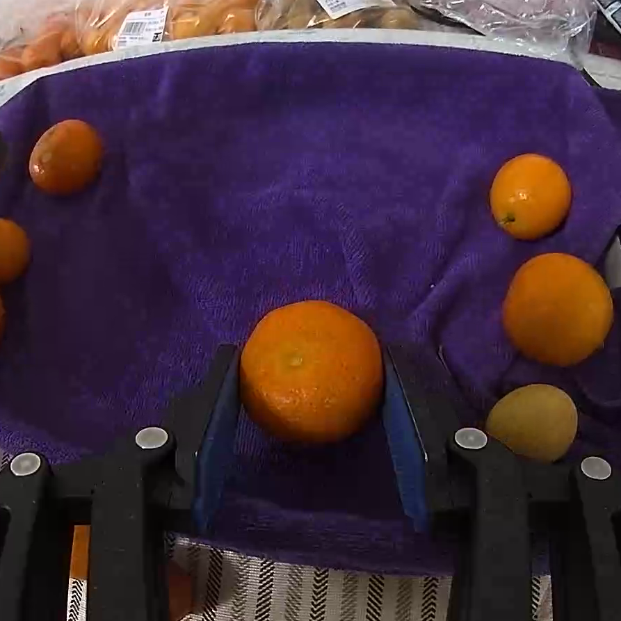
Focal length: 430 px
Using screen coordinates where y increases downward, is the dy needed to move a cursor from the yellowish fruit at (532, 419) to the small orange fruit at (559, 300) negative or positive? negative
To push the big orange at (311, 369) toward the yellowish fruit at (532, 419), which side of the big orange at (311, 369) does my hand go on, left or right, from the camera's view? left
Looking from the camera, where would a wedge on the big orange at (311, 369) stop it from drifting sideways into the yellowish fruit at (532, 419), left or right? right
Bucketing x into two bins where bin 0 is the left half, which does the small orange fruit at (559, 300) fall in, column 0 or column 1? column 1
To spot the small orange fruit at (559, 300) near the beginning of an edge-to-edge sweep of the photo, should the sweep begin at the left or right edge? right
